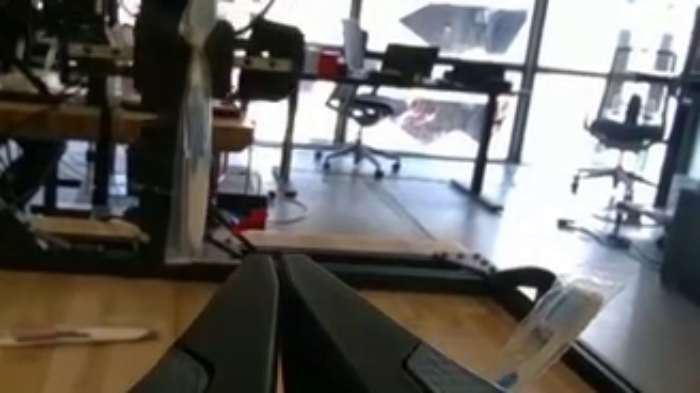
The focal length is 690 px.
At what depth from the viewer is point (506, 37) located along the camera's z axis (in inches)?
183.00

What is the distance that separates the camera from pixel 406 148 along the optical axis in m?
4.517

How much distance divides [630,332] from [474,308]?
2367 millimetres

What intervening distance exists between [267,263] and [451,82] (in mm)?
4242

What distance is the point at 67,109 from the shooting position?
5.109 ft

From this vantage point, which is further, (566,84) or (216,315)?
(566,84)

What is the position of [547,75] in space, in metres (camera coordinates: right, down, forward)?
(1.218, -0.767, 4.669)

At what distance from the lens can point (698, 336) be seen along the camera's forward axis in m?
2.971

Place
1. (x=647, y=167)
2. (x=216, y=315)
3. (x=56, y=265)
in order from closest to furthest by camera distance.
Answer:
1. (x=216, y=315)
2. (x=56, y=265)
3. (x=647, y=167)

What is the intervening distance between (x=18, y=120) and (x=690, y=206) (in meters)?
3.009

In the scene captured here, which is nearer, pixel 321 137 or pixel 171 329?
pixel 171 329

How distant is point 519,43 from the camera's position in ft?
15.296

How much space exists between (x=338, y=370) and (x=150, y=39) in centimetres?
43.8

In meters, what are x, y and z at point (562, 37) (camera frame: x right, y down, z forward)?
(1.306, -1.005, 4.652)

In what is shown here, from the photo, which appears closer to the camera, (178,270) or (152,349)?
(152,349)

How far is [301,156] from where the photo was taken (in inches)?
175.54

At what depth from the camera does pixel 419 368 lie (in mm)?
73

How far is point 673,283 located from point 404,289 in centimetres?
305.5

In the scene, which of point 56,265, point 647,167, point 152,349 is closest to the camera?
point 152,349

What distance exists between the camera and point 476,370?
2.065 feet

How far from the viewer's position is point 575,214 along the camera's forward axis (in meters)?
4.250

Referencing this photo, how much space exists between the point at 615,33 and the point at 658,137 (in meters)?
0.869

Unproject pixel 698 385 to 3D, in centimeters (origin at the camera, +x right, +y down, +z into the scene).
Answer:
(112.6, 61.9, 254.8)
